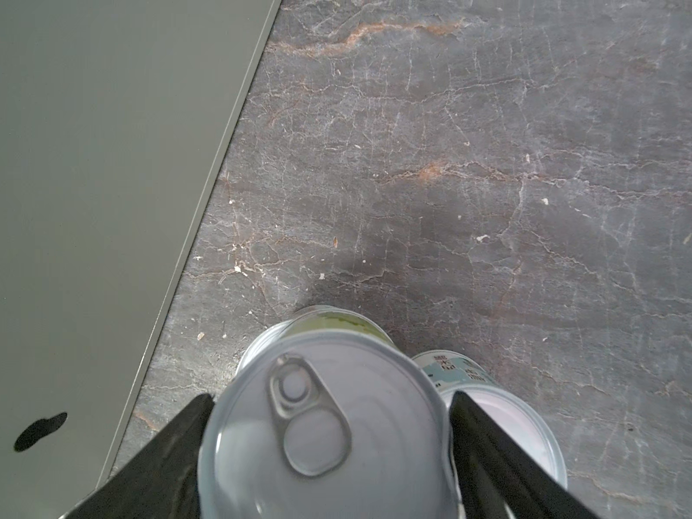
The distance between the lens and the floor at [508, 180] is 0.203 metres.
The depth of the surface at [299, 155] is 0.214 metres.
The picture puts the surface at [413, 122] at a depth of 0.209 metres.
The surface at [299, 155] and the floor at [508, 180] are 0.148 metres apart.
